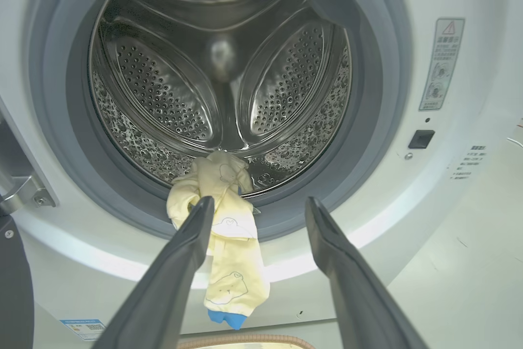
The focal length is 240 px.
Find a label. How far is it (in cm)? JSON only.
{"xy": [449, 25], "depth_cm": 18.7}
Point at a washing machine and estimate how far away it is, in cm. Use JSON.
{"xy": [365, 95], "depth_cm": 24.1}
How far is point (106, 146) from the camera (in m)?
0.264
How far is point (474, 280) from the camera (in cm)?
66.0
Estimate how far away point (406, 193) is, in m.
0.302
